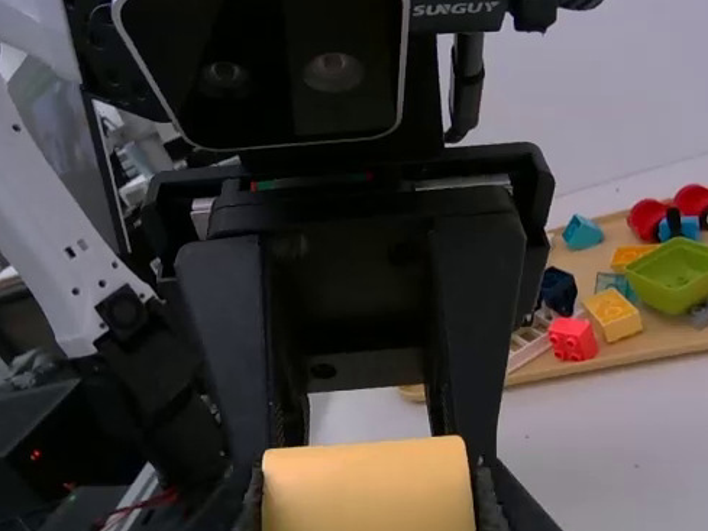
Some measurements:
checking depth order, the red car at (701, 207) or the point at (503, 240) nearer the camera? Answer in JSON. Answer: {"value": "point at (503, 240)"}
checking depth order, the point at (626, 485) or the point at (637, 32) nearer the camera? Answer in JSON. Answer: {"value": "point at (626, 485)"}
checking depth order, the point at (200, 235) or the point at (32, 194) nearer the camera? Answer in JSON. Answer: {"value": "point at (200, 235)"}
